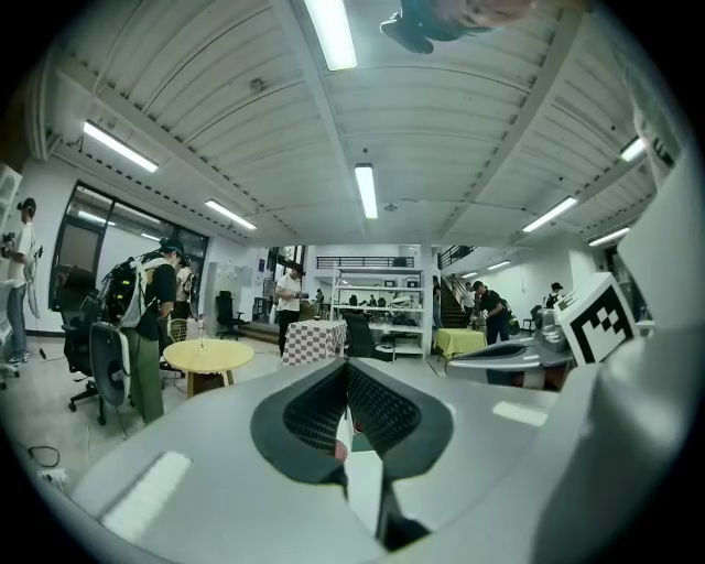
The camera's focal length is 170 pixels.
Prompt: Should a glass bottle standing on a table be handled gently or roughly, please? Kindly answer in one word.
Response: Gently

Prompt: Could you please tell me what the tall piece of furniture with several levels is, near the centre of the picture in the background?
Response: It is a white shelving unit.

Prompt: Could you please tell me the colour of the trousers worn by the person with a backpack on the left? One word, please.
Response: Green

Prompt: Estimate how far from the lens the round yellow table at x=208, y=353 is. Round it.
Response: Somewhere near 0.8 m.

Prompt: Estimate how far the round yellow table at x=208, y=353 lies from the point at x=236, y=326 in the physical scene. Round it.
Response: Close to 3.9 m.

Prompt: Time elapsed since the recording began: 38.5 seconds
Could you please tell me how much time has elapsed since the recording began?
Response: 38.5 seconds

